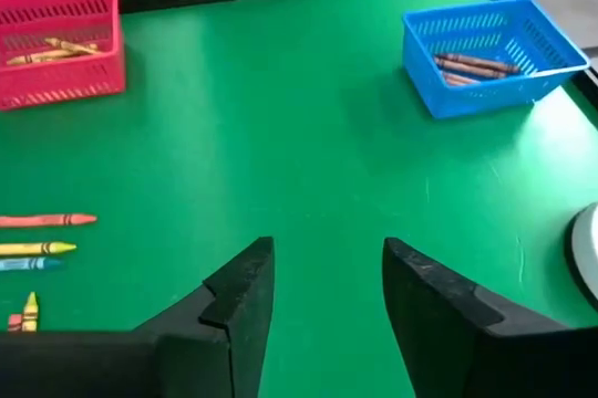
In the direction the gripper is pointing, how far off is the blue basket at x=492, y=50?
Roughly 36.0 cm ahead of the tips.
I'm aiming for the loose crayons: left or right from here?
From what I can see, left.
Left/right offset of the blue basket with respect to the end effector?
It's 21.4 cm to the right.
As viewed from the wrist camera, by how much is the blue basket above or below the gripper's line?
Shift 6.9 cm up to line up.
